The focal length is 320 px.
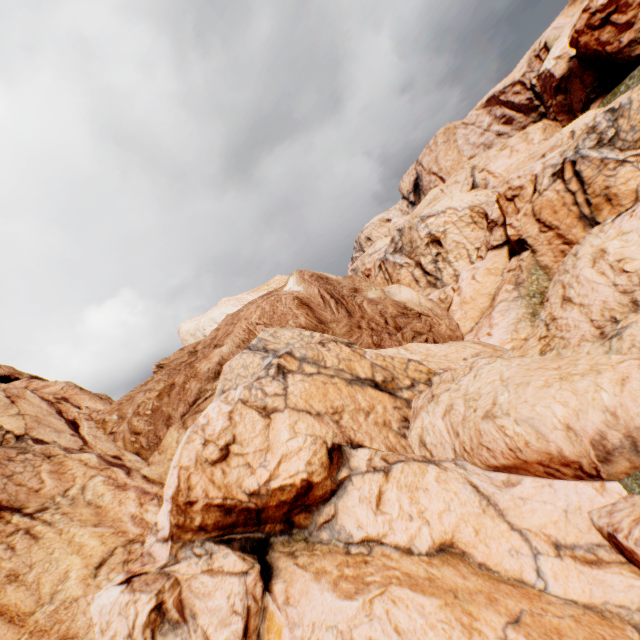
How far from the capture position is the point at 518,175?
25656 millimetres

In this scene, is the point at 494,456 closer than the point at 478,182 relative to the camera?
Yes

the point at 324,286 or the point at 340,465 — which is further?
the point at 324,286

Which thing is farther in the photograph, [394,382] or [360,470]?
[394,382]

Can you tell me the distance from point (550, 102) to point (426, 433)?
2974 inches

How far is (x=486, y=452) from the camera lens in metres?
7.71

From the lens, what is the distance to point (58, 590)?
762cm

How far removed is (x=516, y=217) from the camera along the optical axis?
2525cm

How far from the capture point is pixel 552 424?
21.5 feet

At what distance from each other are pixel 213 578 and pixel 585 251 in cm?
1258

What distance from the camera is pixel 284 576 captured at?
7344 millimetres

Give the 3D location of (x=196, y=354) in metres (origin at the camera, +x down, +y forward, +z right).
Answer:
(2.15, 19.97, -7.71)

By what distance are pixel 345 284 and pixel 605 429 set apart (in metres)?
17.9

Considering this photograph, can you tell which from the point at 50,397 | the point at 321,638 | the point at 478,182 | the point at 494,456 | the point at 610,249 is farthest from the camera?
the point at 478,182

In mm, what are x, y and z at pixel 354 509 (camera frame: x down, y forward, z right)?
(4731, 7988, 861)

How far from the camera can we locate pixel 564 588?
569 cm

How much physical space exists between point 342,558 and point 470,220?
133 feet

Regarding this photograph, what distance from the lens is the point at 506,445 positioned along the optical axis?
721 centimetres

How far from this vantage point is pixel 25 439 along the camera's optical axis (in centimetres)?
1267

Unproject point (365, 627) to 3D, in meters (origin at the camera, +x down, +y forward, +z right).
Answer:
(5.26, 5.47, 0.78)

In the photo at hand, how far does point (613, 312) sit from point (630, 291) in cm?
57

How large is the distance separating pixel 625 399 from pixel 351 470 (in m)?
6.13

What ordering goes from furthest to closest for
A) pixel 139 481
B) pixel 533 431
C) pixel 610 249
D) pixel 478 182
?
pixel 478 182 → pixel 139 481 → pixel 610 249 → pixel 533 431
